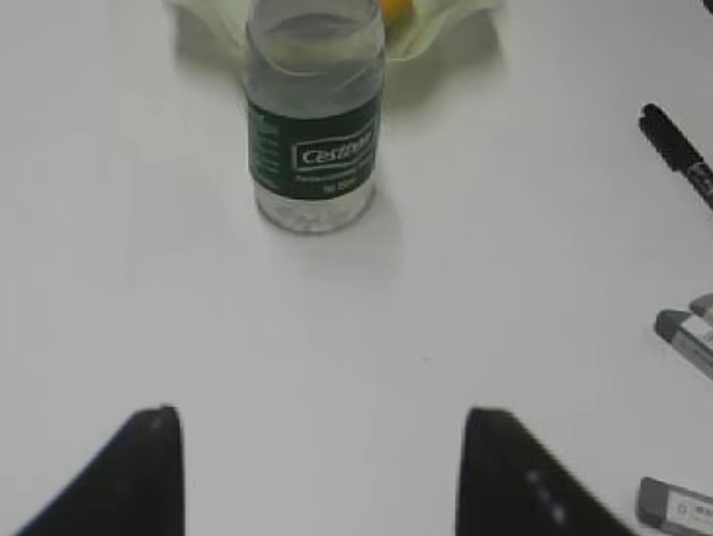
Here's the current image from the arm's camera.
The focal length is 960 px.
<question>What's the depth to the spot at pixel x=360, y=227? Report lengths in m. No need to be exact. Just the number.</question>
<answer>0.47</answer>
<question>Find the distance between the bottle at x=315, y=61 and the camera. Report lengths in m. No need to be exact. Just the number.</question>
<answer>0.39</answer>
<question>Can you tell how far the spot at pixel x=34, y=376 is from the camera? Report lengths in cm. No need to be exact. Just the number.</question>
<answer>41</answer>
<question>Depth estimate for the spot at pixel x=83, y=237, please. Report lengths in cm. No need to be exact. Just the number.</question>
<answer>46</answer>
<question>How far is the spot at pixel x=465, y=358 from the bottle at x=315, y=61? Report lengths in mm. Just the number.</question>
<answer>145</answer>
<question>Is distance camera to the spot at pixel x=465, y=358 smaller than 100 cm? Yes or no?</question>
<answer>Yes.</answer>
